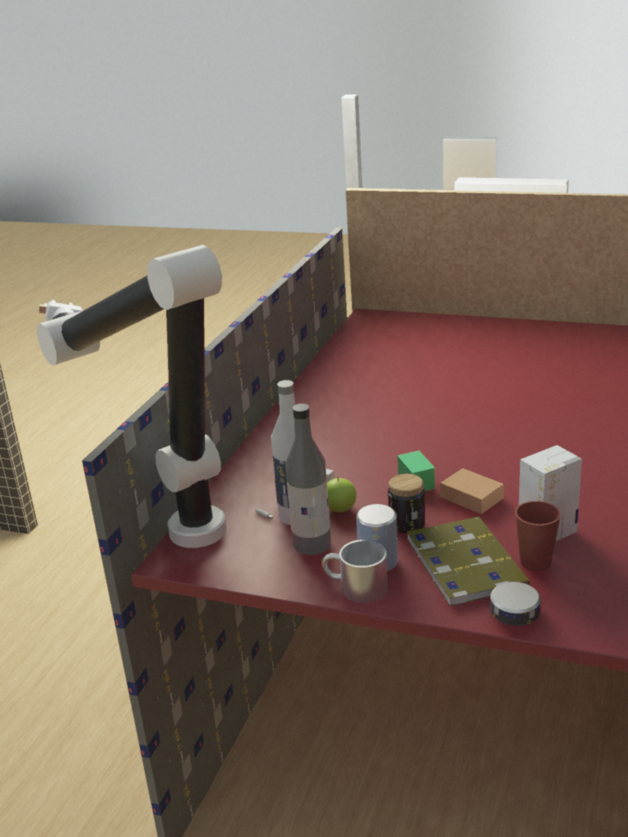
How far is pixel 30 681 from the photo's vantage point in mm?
2820

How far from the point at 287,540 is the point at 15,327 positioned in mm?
3865

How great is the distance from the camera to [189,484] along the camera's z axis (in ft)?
6.211

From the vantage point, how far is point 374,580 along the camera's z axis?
5.709 ft

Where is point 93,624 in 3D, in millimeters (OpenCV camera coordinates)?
(-681, 638, 3030)

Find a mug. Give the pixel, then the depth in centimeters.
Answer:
[361,578], 173.3 centimeters

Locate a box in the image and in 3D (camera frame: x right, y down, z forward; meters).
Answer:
(553,484), at (0.445, 0.122, 1.818)

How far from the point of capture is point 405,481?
1.924 metres

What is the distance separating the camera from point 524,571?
5.925ft

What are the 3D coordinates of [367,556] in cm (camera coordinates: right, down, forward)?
(9.9, 25.4, 180.8)

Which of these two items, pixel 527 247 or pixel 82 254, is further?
pixel 82 254

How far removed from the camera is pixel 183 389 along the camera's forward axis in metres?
1.774

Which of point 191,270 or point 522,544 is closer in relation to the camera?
point 191,270

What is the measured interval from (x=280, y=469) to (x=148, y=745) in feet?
2.220

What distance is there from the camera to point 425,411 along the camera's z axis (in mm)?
2407

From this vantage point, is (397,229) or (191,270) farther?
(397,229)

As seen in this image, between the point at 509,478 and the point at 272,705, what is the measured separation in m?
1.013

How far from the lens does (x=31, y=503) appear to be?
3506 millimetres

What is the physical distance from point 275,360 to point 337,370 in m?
0.186
